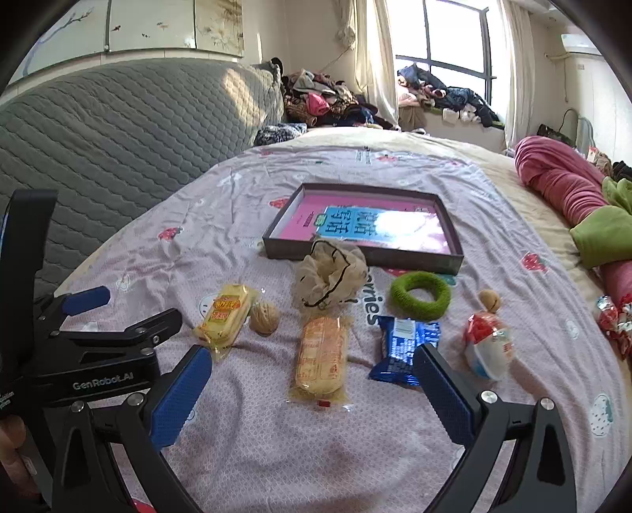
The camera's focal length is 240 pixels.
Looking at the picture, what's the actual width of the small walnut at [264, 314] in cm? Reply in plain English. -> The small walnut at [264, 314]: about 3.1 centimeters.
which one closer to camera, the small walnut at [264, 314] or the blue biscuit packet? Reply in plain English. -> The blue biscuit packet, by the look of it.
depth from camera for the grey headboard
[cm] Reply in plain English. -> 50.2 centimeters, roughly.
